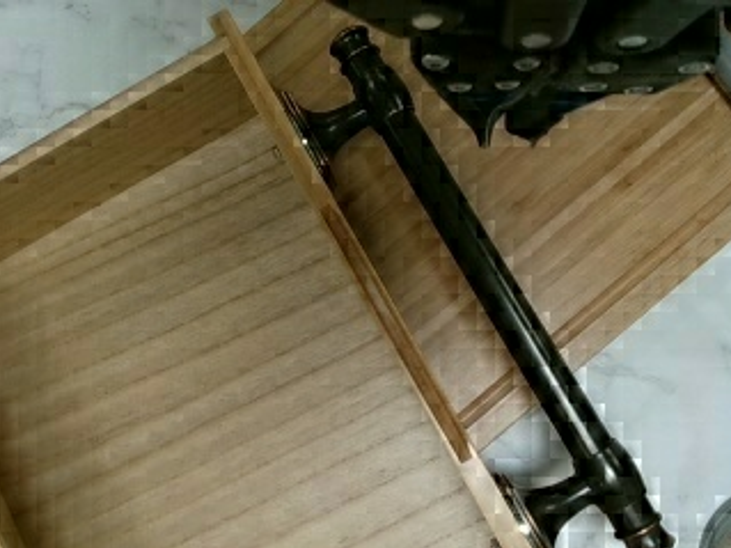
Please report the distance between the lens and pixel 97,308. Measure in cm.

43.3cm

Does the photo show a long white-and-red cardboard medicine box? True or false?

false

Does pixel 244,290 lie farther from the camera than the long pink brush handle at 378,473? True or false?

long pink brush handle not visible

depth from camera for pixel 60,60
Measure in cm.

47.9cm

